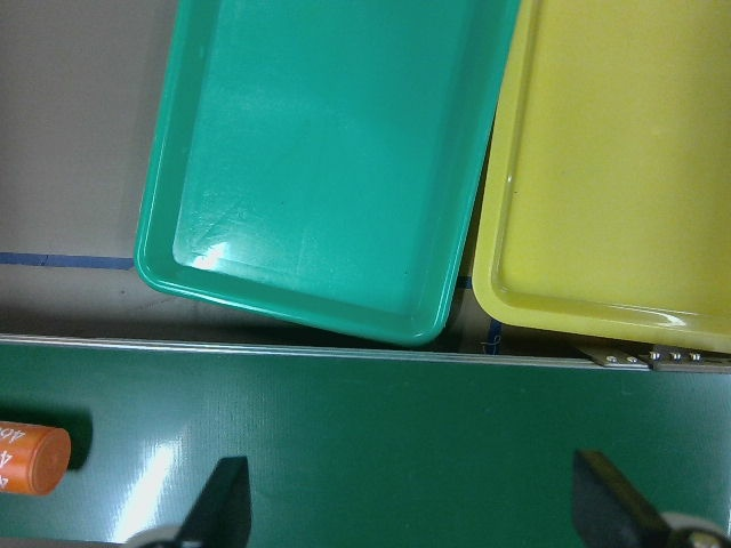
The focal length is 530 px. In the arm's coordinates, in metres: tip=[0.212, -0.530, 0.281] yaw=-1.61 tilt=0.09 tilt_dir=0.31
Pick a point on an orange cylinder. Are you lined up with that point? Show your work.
Orange cylinder: pixel (34, 451)
Where the gripper would land: (395, 340)
Offset right in the picture ~ -0.237 m
Offset up in the picture ~ -0.058 m
Picture right, in the arm's axes = (cos(yaw), sin(yaw)) = (cos(-1.61), sin(-1.61)) = (-0.039, -0.999)
Picture up, in the arm's axes = (-sin(yaw), cos(yaw)) = (0.999, -0.039)
Move = offset right * picture right + offset up * picture up = -0.237 * (-0.039, -0.999) + (-0.058) * (0.999, -0.039) = (-0.049, 0.239) m
Goal = tip + move = (0.212, -0.530) + (-0.049, 0.239) = (0.163, -0.291) m
Distance to move = sqrt((-0.049)**2 + 0.239**2) = 0.244 m
Lined up (within 0.02 m)? 0.244 >= 0.02, so no
